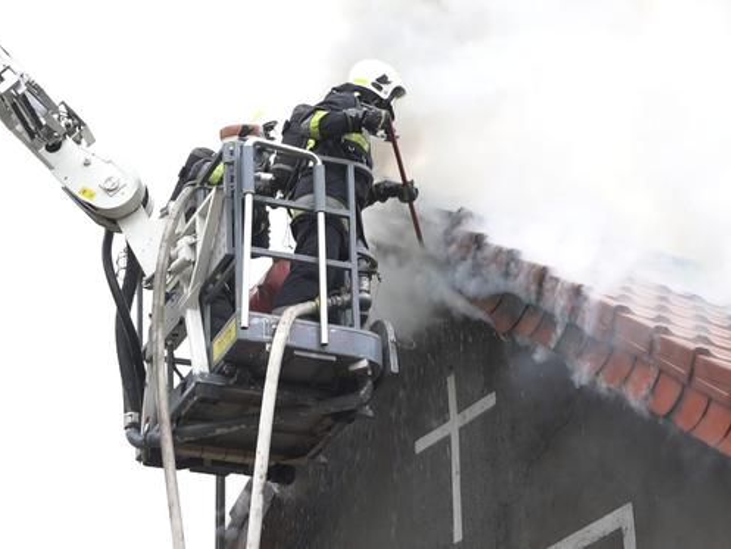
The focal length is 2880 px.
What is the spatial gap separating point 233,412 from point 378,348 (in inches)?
44.3

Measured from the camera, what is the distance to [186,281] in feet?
48.7

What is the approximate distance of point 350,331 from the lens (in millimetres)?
13658

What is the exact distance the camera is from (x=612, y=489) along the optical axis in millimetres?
13442

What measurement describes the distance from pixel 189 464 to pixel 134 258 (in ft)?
3.95

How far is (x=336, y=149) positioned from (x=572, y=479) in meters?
2.27

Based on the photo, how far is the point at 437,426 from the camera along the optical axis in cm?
1647

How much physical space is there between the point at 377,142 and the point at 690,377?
6545mm

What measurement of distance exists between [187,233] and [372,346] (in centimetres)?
162

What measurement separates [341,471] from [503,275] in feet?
13.3

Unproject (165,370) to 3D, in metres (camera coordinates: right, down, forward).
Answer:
(-0.98, 0.47, 14.15)

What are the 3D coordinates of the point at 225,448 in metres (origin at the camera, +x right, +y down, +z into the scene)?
(-0.78, 0.97, 16.07)

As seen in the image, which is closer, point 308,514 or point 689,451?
point 689,451

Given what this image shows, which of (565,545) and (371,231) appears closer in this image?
(565,545)

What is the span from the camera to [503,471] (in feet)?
49.3

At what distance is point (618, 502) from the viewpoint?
13.3 meters

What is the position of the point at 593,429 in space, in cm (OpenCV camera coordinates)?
(111, 75, 1401)

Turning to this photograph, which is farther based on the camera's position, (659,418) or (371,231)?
(371,231)

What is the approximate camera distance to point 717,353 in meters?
11.7

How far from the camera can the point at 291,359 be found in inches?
534

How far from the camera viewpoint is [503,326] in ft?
48.2
